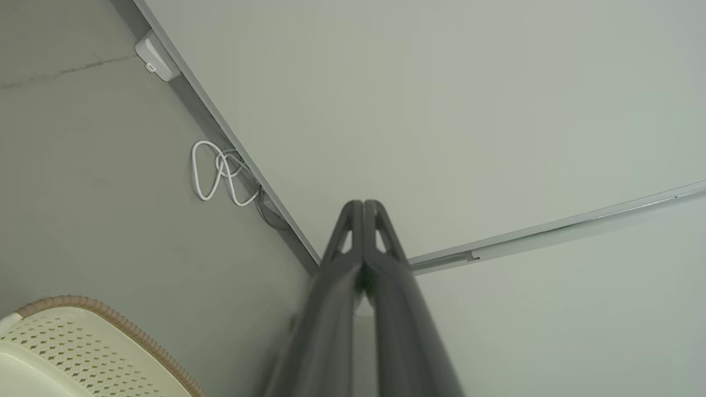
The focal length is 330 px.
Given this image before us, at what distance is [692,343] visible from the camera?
0.959 m

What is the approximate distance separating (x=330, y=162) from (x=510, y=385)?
1108mm

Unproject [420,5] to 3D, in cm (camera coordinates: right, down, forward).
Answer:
(12.4, -35.8, 58.5)

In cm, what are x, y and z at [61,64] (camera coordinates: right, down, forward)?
(-48.4, -22.3, 54.2)

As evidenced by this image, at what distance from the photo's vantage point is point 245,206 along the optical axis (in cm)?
87.7

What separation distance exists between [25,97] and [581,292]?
4.247ft

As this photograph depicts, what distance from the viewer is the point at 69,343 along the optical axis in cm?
38.2

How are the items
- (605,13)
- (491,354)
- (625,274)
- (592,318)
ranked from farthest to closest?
(491,354), (592,318), (625,274), (605,13)

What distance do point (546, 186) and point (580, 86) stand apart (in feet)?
0.785

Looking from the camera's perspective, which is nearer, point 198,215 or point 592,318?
point 198,215

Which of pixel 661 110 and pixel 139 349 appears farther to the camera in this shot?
pixel 661 110

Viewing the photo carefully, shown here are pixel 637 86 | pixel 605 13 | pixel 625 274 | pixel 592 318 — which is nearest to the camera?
pixel 605 13

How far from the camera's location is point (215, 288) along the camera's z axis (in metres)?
0.708

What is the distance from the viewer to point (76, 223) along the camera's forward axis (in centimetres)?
50.3

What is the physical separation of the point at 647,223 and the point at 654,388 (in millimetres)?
820

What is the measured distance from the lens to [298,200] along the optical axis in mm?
877

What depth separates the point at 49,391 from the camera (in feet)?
1.313

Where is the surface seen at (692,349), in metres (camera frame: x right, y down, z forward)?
(1.108, 0.497, 0.971)

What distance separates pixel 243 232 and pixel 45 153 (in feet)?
1.380

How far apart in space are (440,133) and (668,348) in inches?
42.61

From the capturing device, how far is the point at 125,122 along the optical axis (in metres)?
0.625

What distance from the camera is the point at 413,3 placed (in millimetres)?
585

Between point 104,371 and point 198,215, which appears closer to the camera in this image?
point 104,371
